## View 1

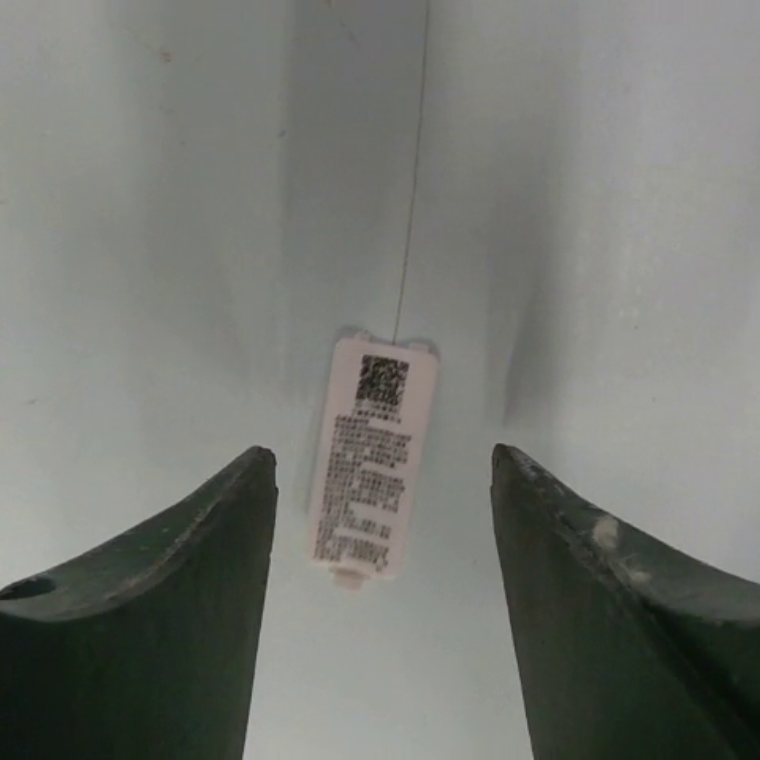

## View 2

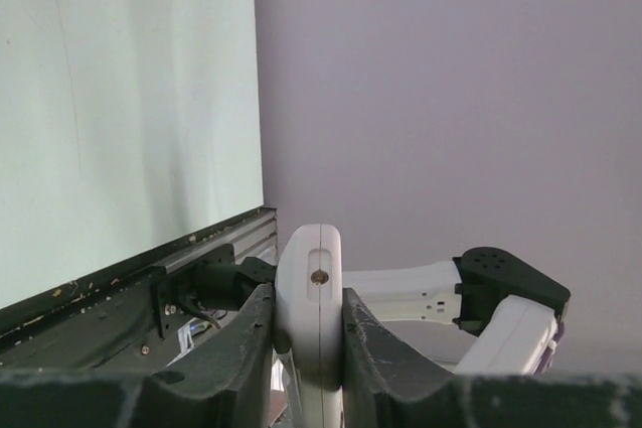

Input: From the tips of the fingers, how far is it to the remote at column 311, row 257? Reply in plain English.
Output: The Euclidean distance from the gripper fingertips to the remote at column 311, row 257 is 1.9 centimeters.
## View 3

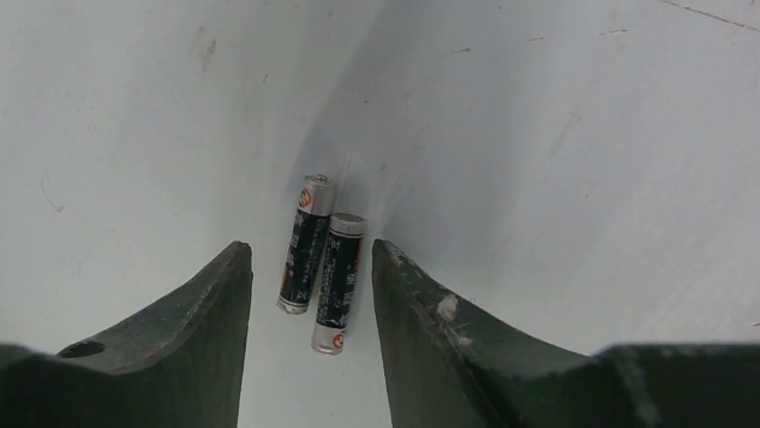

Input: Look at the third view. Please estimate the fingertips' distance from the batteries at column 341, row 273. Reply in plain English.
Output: Distance from the fingertips to the batteries at column 341, row 273: 1.0 centimeters.
